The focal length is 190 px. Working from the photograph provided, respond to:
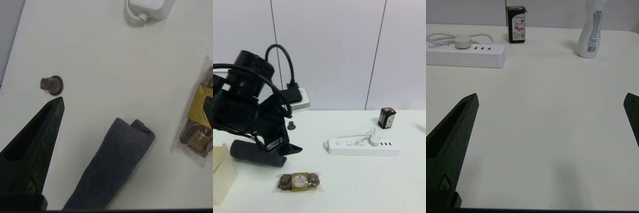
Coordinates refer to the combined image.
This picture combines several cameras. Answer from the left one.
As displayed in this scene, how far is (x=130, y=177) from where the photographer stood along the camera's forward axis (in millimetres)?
286

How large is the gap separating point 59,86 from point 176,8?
0.722 ft

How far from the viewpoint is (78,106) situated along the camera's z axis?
1.079ft

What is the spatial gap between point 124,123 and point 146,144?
0.041 meters

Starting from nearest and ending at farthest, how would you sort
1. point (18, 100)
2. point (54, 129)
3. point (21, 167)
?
point (21, 167) < point (54, 129) < point (18, 100)

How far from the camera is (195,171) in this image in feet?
0.799

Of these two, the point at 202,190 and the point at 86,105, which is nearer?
the point at 202,190

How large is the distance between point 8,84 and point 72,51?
170mm

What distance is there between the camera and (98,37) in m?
0.311

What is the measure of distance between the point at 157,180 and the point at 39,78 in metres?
0.275

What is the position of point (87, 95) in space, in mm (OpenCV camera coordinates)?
(-30, -18, 320)

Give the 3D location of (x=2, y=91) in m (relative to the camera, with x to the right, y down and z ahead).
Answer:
(-0.220, -0.031, 0.418)

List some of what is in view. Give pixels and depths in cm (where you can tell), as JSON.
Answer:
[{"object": "dark knob", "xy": [52, 85], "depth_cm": 32.9}, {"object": "wrapped chocolates", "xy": [199, 107]}]

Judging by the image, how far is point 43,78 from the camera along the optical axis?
13.06 inches

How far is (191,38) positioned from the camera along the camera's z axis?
24.3 centimetres

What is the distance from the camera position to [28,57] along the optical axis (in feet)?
1.266

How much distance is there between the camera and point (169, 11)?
0.258 meters

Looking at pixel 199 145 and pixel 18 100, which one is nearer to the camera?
pixel 199 145
